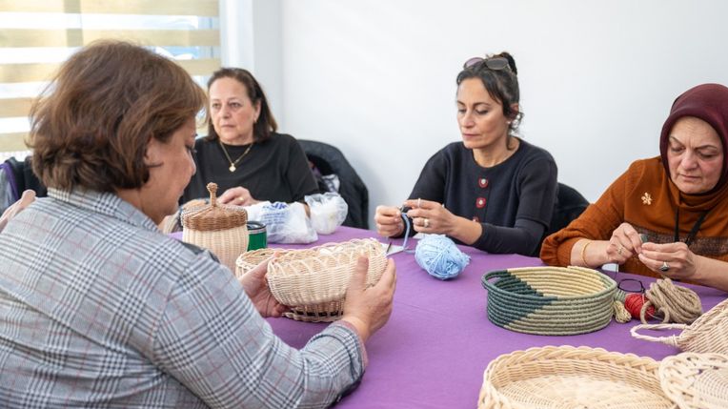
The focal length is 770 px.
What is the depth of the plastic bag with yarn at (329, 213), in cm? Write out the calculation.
Opposite edges: (308, 213), (347, 213)
Actual size ≈ 13.3 cm
Size in the image = 347 - 308 = 39 px
Depth = focal length · actual size / size in the image = 770 · 13.3 / 39 = 262.6 cm
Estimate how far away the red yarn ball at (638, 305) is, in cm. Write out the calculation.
Opposite edges: (624, 307), (654, 307)
Actual size ≈ 6.7 cm
Size in the image = 654 - 624 = 30 px
Depth = focal length · actual size / size in the image = 770 · 6.7 / 30 = 172.0 cm
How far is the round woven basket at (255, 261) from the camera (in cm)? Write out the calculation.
Opposite edges: (236, 275), (284, 249)
Actual size ≈ 13.3 cm
Size in the image = √((284 - 236)² + (275 - 249)²) = 55 px
Depth = focal length · actual size / size in the image = 770 · 13.3 / 55 = 186.2 cm
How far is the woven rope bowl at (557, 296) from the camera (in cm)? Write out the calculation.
Opposite edges: (486, 299), (615, 299)
Actual size ≈ 27.5 cm
Size in the image = 615 - 486 = 129 px
Depth = focal length · actual size / size in the image = 770 · 27.5 / 129 = 164.1 cm
